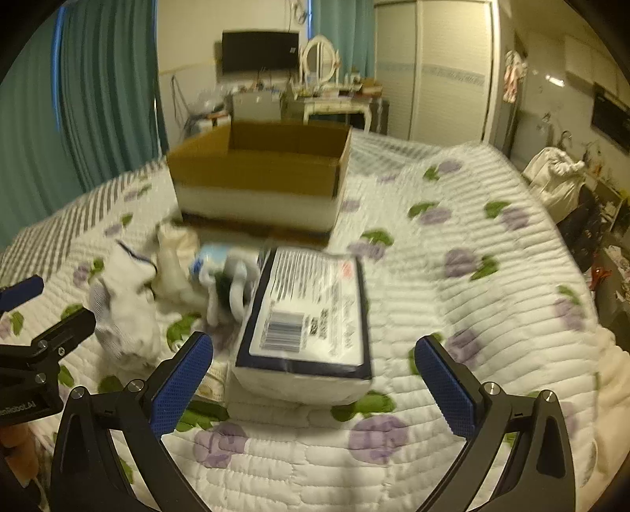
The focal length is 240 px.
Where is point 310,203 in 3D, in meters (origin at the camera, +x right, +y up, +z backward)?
(-0.005, 0.066, -0.259)

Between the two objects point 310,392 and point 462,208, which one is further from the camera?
point 462,208

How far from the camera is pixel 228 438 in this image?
0.13m

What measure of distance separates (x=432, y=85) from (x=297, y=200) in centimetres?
241.3

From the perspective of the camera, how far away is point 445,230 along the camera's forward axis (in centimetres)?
27.3

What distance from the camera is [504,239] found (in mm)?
227

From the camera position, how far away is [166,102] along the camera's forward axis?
4.535 ft

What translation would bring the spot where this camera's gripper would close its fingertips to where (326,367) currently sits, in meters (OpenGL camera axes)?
(0.005, -0.019, 0.007)

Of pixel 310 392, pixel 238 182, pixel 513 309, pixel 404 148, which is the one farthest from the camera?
pixel 404 148

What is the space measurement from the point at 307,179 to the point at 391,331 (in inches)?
6.60

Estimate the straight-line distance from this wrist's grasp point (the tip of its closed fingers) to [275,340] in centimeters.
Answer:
2.5

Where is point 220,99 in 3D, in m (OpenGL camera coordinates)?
(-0.714, 1.248, -1.426)

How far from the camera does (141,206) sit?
1.115ft

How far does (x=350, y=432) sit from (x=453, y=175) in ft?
1.23

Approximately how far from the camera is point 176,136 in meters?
1.61

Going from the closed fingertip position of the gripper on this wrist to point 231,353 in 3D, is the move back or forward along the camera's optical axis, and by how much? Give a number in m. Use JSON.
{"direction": "forward", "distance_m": 0.049}

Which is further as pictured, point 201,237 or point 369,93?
point 369,93

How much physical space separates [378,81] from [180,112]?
2.11m

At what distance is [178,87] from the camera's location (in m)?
1.35

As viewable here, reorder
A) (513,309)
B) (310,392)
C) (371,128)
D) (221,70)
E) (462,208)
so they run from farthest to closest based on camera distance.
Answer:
(371,128), (221,70), (462,208), (513,309), (310,392)

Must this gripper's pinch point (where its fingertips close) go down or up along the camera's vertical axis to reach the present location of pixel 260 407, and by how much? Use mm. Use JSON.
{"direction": "down", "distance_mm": 67}

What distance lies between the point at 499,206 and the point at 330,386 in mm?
311

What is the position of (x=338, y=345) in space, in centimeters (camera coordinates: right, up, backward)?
(1.3, -4.6, -13.2)

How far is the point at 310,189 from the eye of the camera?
0.808 ft

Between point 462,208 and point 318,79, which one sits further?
point 318,79

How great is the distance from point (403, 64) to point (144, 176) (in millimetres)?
2638

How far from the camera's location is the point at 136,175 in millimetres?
436
